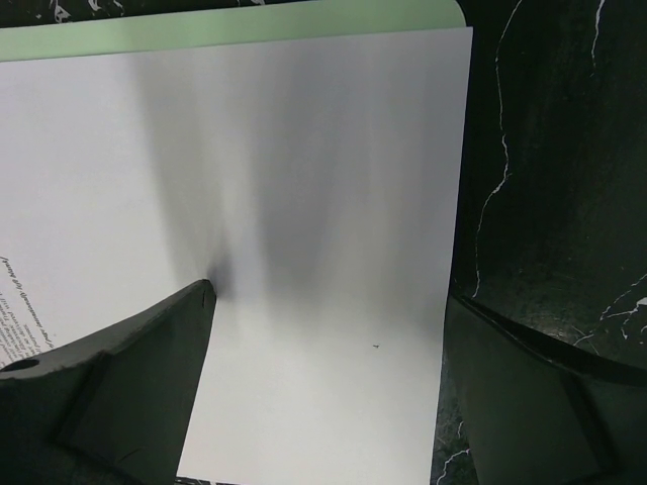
The gripper's remaining advance to be level with the green folder at (327, 17) is 4 cm.
In the photo, the white sheet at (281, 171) is found to the left of the gripper.
